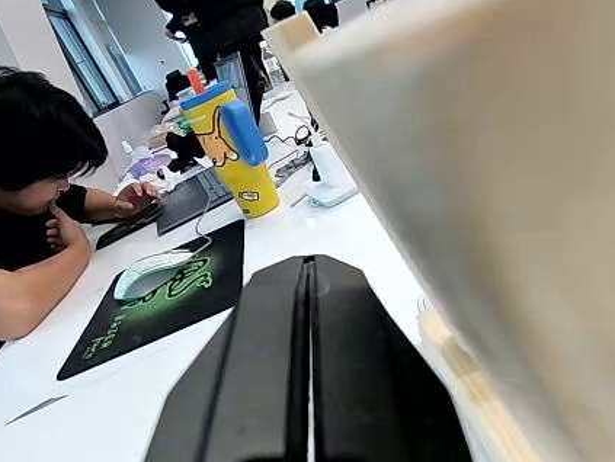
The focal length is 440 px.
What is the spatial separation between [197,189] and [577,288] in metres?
1.029

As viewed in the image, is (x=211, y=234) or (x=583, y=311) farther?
(x=211, y=234)

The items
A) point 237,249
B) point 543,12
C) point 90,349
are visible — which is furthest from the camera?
point 237,249

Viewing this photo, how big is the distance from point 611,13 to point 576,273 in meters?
0.036

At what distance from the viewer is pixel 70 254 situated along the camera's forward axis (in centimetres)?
84.1

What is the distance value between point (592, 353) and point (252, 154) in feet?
2.049

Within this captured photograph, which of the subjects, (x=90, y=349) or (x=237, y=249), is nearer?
(x=90, y=349)

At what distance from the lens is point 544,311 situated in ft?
0.228

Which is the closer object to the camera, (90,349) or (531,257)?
(531,257)

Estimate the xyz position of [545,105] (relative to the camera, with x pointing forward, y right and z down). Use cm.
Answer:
(5.8, 3.1, -1.6)

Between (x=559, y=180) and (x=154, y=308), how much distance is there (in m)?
0.584

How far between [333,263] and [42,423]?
488mm

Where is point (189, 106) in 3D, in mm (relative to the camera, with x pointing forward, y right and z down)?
(660, -176, -185)

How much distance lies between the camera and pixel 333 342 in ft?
0.228

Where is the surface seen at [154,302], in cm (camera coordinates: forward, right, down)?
(59.7, -20.8, 9.9)

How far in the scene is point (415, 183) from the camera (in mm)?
67

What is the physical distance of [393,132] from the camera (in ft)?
0.211

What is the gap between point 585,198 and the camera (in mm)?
63

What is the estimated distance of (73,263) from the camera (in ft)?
2.736

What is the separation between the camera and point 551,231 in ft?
0.209

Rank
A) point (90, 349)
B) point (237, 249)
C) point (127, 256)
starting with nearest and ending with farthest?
point (90, 349)
point (237, 249)
point (127, 256)

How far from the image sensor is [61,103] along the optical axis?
867 millimetres

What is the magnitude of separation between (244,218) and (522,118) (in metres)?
0.705
